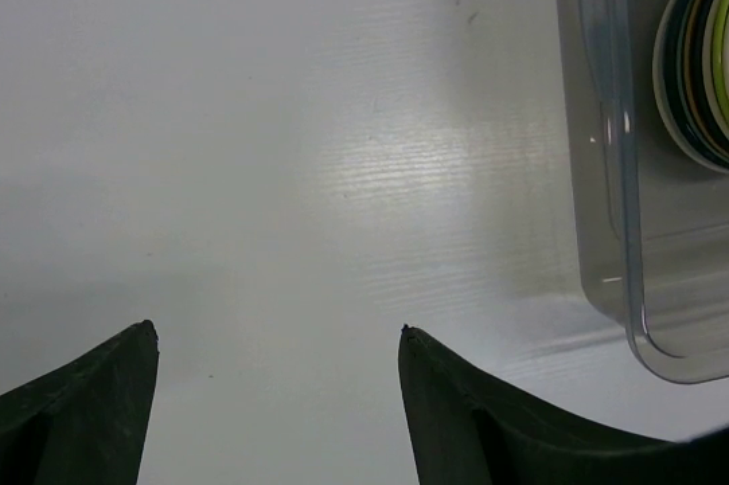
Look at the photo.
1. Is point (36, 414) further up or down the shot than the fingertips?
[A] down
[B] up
[A]
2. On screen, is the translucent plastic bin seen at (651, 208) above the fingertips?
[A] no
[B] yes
[B]
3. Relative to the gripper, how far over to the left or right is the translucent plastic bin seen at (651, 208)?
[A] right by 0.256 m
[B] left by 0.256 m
[A]
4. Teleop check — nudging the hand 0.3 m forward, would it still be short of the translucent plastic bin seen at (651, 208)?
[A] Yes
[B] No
[B]
